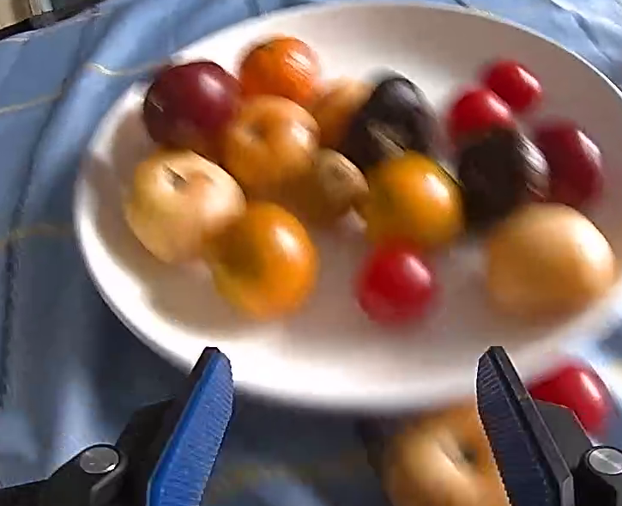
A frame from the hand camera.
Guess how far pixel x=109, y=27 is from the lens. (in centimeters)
Approx. 42 cm

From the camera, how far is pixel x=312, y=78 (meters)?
Approx. 0.26 m

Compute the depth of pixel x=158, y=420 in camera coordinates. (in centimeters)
Approx. 9 cm

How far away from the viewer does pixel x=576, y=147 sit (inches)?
Approx. 7 in

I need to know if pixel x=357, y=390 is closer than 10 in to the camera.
Yep

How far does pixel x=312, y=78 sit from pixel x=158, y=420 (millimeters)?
Approx. 208 mm

